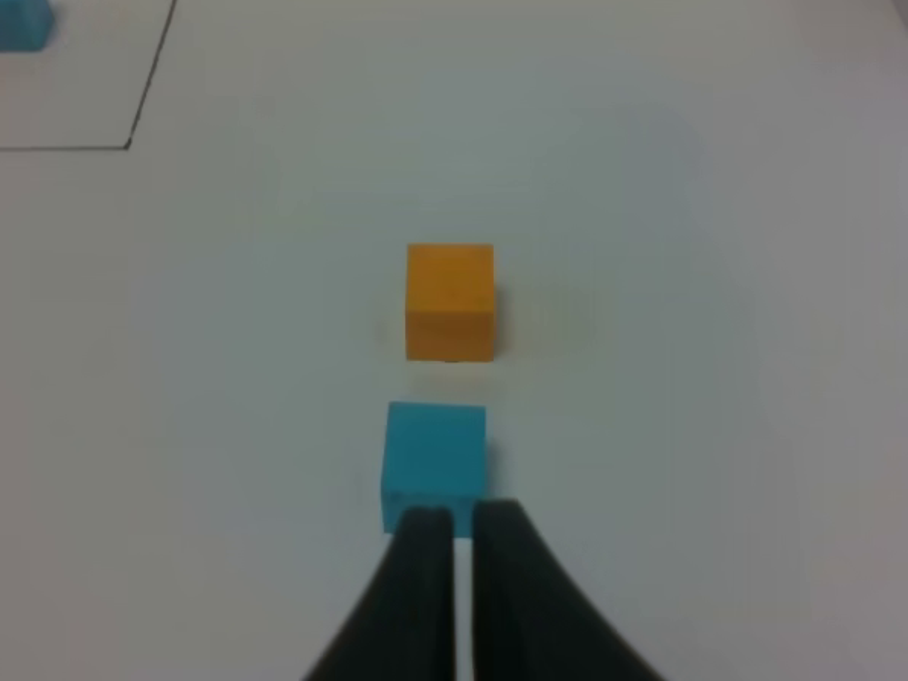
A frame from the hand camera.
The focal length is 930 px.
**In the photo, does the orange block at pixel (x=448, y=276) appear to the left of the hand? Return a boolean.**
False

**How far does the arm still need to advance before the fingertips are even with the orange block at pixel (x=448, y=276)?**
Approximately 30.0 cm.

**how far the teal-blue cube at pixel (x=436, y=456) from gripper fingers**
Roughly 25.2 cm.

